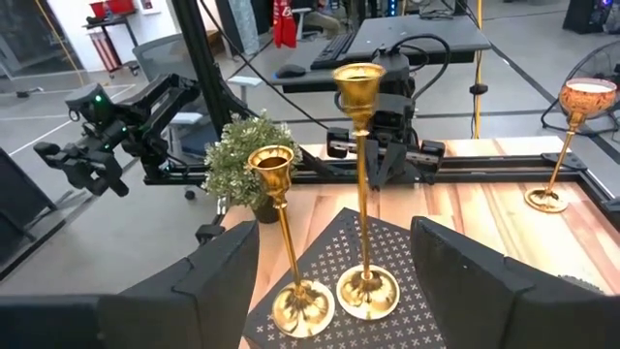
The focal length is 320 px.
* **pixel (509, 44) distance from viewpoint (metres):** 4.02
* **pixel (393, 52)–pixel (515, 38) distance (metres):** 4.79
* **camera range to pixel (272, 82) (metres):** 1.22
